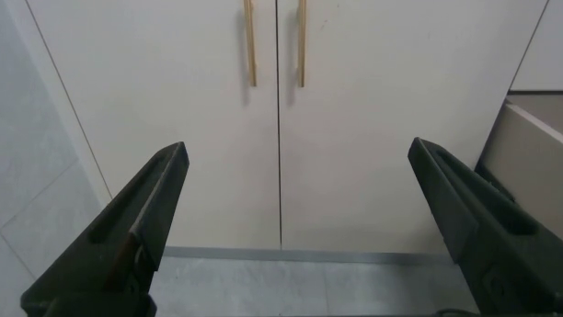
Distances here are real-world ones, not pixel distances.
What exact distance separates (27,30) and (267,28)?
16.30 inches

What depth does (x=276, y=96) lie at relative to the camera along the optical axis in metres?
0.56

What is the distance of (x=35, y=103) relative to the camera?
0.55m

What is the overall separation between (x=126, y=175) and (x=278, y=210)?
1.172ft

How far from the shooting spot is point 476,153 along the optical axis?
611 millimetres

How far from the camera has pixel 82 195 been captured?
2.172 ft

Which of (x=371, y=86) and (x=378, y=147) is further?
(x=378, y=147)

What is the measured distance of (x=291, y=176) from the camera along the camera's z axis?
66.3cm

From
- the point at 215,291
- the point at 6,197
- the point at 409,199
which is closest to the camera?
the point at 6,197

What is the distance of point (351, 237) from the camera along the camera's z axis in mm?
767

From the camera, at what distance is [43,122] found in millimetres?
566

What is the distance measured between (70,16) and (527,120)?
31.18 inches

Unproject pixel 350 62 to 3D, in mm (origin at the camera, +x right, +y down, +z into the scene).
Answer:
(119, -164, 520)

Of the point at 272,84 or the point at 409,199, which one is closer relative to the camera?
the point at 272,84

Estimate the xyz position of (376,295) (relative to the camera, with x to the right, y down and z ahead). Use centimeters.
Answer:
(25.4, 36.5, 79.4)

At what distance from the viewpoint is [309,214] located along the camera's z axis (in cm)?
72.6

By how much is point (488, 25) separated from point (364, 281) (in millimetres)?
659

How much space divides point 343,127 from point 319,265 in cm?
46.0

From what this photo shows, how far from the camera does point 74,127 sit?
24.16 inches

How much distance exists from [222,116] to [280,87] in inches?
5.00

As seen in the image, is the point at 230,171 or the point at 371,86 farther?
the point at 230,171

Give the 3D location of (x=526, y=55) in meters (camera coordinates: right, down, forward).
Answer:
(0.409, -0.172, 0.504)

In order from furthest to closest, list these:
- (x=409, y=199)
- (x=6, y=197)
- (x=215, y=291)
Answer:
1. (x=215, y=291)
2. (x=409, y=199)
3. (x=6, y=197)
